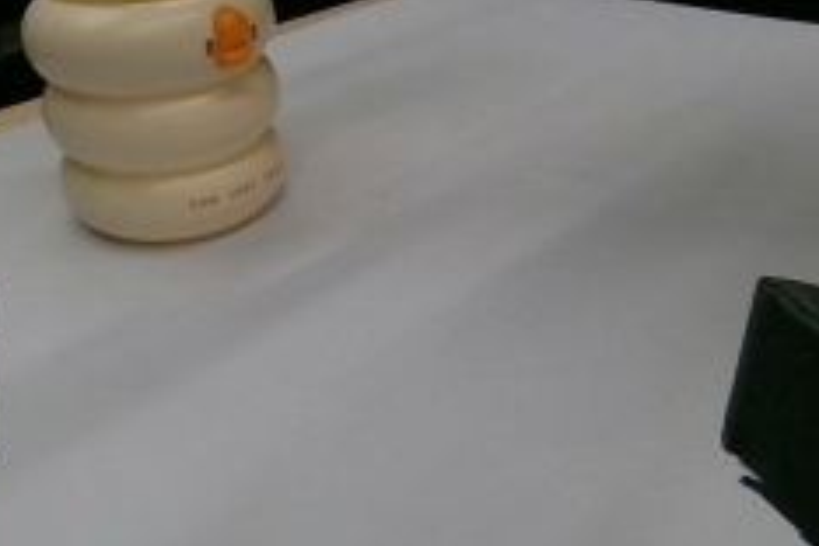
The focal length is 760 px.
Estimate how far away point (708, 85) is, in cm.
45.0
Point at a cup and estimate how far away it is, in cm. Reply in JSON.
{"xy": [148, 33], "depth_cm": 27.7}
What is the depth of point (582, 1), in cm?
62.1
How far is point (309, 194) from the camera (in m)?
0.36
